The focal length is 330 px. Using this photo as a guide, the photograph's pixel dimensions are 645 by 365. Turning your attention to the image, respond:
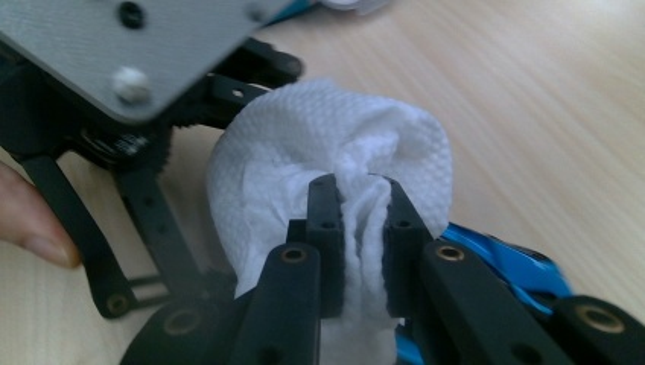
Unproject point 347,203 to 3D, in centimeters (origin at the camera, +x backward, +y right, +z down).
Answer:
(-9.2, 0.7, 0.6)

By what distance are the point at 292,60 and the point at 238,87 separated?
0.123 ft

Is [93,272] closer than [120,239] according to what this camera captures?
Yes

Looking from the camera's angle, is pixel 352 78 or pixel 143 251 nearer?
pixel 143 251

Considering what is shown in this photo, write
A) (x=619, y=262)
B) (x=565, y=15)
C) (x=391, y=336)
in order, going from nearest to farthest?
(x=391, y=336), (x=619, y=262), (x=565, y=15)

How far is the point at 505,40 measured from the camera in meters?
0.242

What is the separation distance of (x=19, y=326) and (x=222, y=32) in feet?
0.577

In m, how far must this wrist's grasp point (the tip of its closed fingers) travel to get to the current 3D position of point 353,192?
0.019

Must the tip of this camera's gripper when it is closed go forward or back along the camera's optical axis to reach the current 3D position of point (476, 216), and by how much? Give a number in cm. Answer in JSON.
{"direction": "forward", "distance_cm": 6.3}

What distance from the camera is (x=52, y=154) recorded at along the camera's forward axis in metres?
0.099

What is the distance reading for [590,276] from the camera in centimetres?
16.0

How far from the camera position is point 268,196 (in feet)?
0.326

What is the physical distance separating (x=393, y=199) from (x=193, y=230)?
12.5cm

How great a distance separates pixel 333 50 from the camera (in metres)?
0.239

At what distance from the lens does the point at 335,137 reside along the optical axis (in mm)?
101

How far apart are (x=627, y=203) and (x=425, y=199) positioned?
156 mm

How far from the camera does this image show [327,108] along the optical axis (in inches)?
4.05

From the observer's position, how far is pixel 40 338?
149 mm

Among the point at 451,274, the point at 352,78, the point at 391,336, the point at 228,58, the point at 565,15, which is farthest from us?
the point at 565,15

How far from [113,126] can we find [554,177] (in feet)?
0.699

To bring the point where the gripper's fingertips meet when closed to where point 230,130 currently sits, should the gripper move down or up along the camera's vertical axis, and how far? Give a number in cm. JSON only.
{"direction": "up", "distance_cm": 2.5}

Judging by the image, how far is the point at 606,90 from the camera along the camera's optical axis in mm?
218

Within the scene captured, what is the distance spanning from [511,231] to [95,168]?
0.236 m

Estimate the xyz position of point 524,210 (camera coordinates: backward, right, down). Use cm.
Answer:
(-17.7, 10.9, 1.5)

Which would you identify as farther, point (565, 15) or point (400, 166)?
point (565, 15)

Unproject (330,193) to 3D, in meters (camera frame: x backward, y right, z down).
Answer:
(-0.088, 0.002, 0.003)

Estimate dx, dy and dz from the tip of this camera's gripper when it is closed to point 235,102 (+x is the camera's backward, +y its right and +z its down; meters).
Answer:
(-0.006, -0.040, -0.035)
